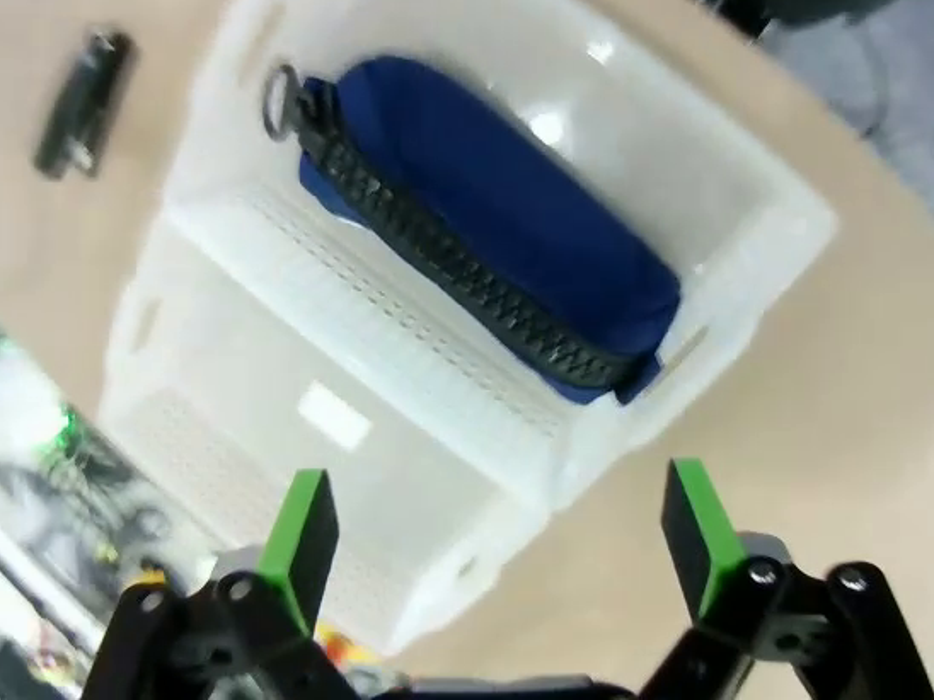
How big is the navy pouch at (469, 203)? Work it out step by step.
True size ≈ 20.7 cm
Edge pixels: (313, 79), (655, 350)
Size in pixels = √((655 − 313)² + (350 − 79)²) = 436 px
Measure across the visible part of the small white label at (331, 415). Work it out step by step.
True size ≈ 5.5 cm
Edge pixels: (303, 394), (363, 439)
Size in pixels = √((363 − 303)² + (439 − 394)²) = 75 px
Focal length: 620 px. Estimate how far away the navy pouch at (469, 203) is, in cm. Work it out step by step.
Distance = focal length × true size ÷ size in pixels = 620 × 20.7 ÷ 436 = 29.4 cm
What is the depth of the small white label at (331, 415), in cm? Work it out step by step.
Distance = focal length × true size ÷ size in pixels = 620 × 5.5 ÷ 75 = 45.5 cm
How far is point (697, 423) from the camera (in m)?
0.36
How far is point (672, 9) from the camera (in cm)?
29.1
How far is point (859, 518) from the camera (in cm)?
35.6
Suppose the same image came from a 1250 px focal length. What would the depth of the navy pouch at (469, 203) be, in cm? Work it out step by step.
Distance = focal length × true size ÷ size in pixels = 1250 × 20.7 ÷ 436 = 59.3 cm
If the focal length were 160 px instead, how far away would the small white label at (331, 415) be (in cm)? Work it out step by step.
Distance = focal length × true size ÷ size in pixels = 160 × 5.5 ÷ 75 = 11.7 cm
